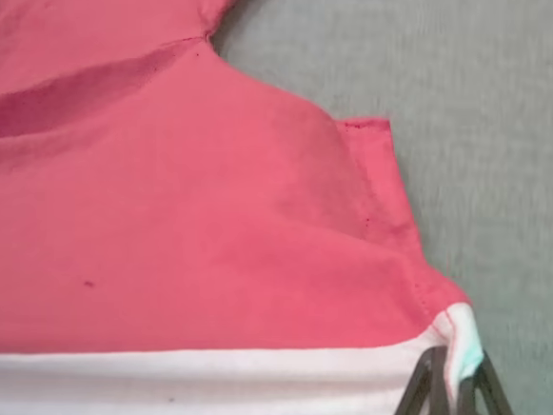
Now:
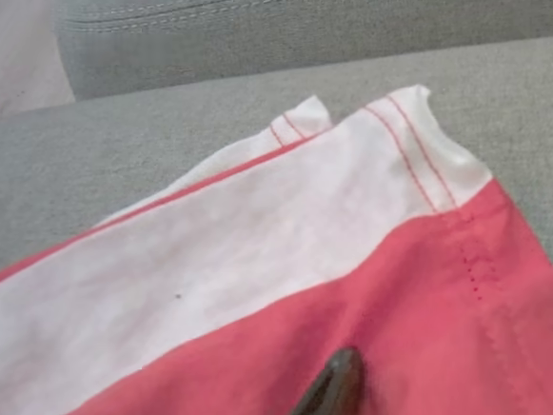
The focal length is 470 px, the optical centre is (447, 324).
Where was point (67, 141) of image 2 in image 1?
out of view
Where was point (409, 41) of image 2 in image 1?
out of view
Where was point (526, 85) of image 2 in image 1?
out of view
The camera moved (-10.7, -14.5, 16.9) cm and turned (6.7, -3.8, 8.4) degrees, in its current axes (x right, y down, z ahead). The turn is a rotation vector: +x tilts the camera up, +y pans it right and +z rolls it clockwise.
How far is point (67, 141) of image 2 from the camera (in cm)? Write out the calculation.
Same point in image 1: out of view, so can't triangulate
Depth by eye ≈ 16.2 cm
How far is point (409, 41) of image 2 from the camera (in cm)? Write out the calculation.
Same point in image 1: out of view, so can't triangulate
Depth by eye ≈ 27.7 cm
